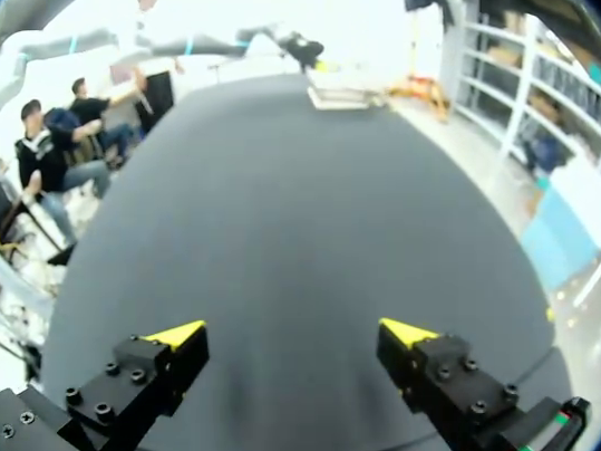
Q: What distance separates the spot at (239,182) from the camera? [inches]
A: 13.3 inches
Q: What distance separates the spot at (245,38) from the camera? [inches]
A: 25.3 inches
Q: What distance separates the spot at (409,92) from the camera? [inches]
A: 105.7 inches
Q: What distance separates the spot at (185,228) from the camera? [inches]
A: 11.0 inches
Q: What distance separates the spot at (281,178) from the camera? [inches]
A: 13.4 inches
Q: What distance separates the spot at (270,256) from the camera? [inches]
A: 9.7 inches
